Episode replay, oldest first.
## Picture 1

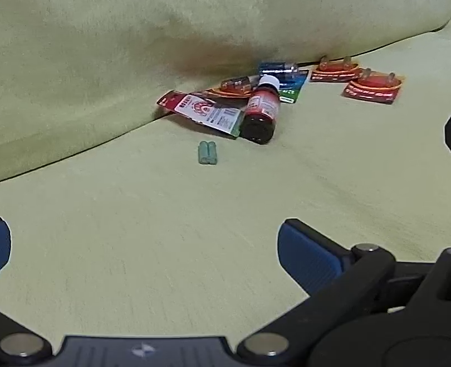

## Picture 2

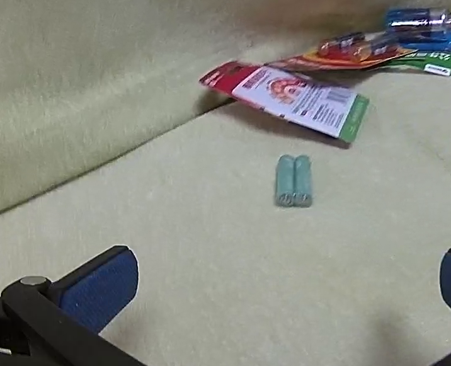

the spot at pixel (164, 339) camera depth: 0.21m.
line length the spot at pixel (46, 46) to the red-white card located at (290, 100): 0.18m.
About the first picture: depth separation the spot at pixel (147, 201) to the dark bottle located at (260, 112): 0.10m.
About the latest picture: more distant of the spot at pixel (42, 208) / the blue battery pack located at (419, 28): The blue battery pack located at (419, 28).
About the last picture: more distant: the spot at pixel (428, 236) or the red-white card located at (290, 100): The red-white card located at (290, 100).
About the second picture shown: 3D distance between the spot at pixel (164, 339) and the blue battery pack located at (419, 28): 0.35m.
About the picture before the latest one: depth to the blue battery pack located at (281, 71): 0.65m.
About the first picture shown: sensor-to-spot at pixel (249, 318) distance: 0.32m.
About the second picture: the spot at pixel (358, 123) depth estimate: 0.33m.
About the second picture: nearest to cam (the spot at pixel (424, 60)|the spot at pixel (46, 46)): The spot at pixel (46, 46).
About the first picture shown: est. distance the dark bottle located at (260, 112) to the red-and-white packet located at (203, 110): 0.09m.
